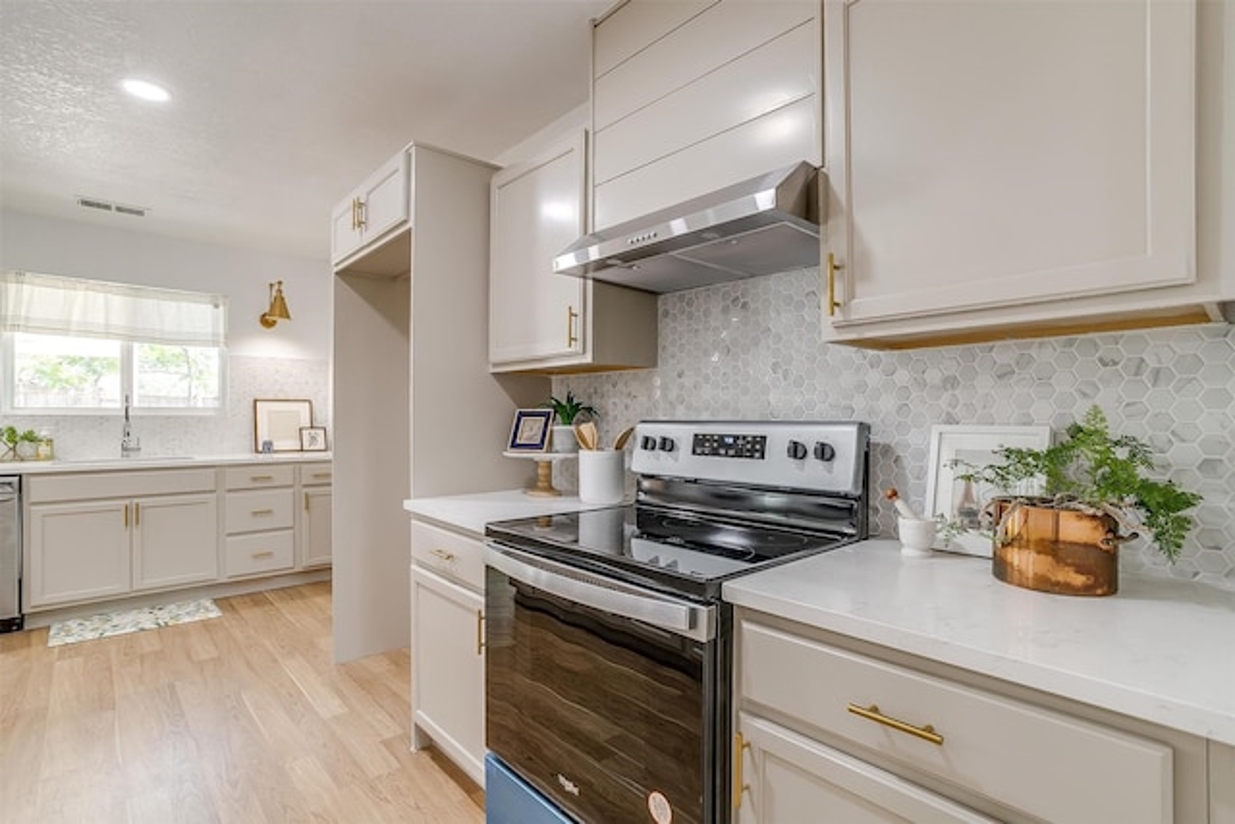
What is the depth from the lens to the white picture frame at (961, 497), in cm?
134.0
